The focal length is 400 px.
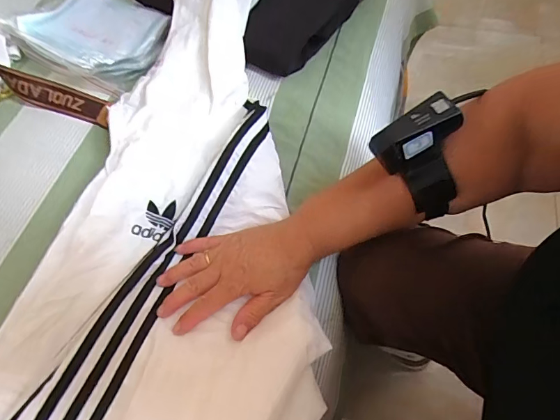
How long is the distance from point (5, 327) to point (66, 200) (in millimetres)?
204

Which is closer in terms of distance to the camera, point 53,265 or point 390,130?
point 390,130

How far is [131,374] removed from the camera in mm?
353

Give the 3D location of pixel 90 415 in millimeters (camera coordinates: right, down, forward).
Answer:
(-161, 176, 329)

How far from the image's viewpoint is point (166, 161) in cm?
47.5

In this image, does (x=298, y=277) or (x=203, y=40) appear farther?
(x=203, y=40)

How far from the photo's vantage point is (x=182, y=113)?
0.51m

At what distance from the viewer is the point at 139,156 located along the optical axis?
46.4 centimetres

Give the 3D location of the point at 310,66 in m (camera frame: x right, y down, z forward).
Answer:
(0.044, -0.192, 0.576)

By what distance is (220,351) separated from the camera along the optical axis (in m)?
0.35

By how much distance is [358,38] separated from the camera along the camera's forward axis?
62.5 centimetres

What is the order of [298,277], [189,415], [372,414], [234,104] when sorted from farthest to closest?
[372,414] → [234,104] → [298,277] → [189,415]

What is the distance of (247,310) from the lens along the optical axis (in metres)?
0.37

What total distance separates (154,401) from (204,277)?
11.8cm

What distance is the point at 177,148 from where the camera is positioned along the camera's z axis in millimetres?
486

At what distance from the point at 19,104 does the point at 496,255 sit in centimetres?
64.2

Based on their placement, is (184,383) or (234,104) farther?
(234,104)

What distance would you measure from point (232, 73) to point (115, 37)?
210 millimetres

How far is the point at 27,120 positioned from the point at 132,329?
0.30 meters

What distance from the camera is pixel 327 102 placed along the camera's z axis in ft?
1.78

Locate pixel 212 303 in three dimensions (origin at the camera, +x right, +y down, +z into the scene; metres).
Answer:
(-0.063, 0.089, 0.372)

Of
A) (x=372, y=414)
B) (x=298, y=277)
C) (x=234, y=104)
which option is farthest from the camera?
(x=372, y=414)

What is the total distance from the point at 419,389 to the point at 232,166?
0.58 m
